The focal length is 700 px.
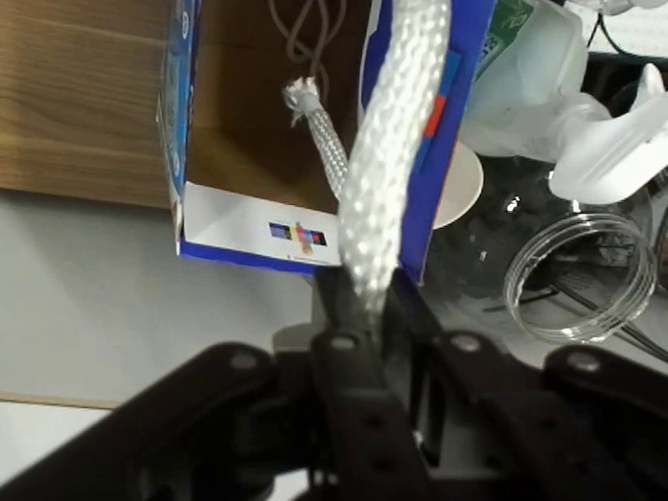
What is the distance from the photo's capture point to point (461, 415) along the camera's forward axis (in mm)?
119

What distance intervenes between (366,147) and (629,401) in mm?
72

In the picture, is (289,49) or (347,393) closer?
(347,393)

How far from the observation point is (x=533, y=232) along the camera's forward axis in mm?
620

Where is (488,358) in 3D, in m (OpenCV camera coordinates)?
(0.027, 0.019, 0.130)

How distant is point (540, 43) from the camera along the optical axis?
530 mm

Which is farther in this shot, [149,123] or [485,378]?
[149,123]

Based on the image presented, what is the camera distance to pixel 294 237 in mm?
464

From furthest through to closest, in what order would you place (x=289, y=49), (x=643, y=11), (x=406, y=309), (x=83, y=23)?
1. (x=643, y=11)
2. (x=289, y=49)
3. (x=83, y=23)
4. (x=406, y=309)

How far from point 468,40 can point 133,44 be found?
1.002ft

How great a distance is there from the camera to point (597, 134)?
0.446m

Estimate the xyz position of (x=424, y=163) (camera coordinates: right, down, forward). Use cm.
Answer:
(5.4, -5.4, 43.9)

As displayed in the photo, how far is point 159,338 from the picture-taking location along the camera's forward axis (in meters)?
0.544

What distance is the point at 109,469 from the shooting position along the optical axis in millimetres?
92

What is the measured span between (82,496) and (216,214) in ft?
1.234

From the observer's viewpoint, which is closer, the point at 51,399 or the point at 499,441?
the point at 499,441

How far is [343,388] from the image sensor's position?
0.361ft

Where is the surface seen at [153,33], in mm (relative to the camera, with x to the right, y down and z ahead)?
(-151, -183, 569)

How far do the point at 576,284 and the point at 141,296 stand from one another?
42.3cm

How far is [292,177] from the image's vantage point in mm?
573

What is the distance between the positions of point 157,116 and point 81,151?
7.7 cm

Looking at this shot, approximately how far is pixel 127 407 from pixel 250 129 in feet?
1.743

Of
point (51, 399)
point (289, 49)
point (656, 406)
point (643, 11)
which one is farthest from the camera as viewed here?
point (643, 11)
